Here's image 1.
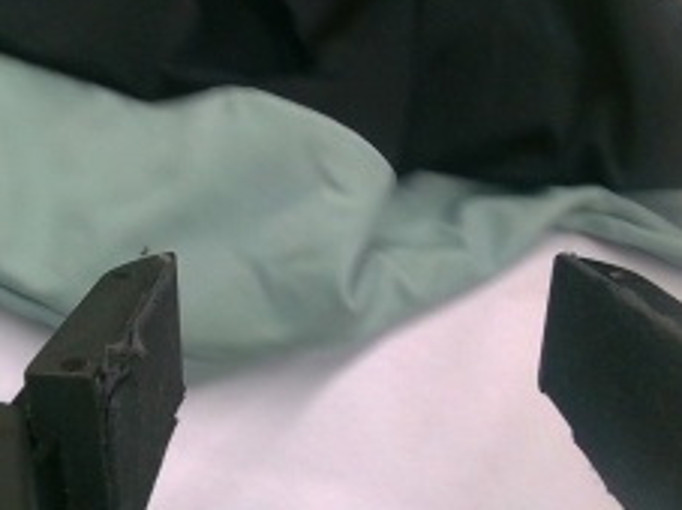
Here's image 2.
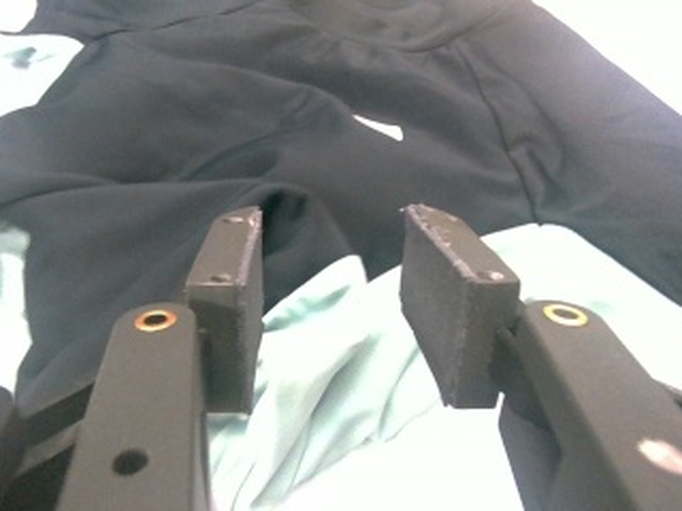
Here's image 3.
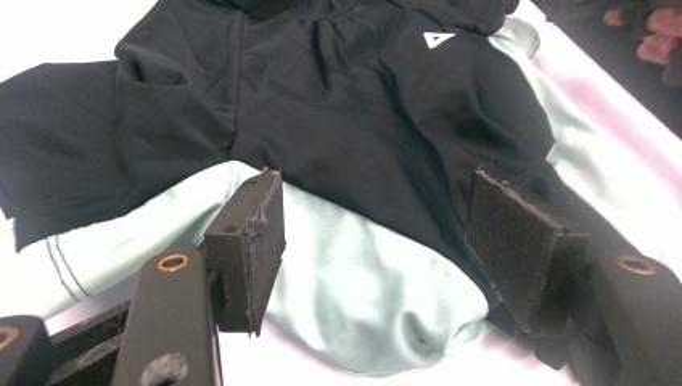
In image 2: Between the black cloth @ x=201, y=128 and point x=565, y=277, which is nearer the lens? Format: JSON {"result": "point x=565, y=277"}
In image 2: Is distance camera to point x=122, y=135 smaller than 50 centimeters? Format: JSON {"result": true}
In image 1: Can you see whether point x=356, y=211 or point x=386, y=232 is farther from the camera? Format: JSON {"result": "point x=386, y=232"}
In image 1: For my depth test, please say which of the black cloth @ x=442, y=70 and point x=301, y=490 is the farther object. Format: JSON {"result": "black cloth @ x=442, y=70"}
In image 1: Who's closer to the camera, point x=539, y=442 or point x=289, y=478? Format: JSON {"result": "point x=289, y=478"}
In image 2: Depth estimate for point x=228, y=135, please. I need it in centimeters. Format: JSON {"result_cm": 22.8}
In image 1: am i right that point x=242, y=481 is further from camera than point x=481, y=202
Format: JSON {"result": false}
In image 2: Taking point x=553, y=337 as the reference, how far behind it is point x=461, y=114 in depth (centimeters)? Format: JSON {"result_cm": 15.1}
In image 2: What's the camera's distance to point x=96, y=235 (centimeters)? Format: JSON {"result_cm": 17.3}
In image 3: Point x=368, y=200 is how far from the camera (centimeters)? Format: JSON {"result_cm": 16.7}
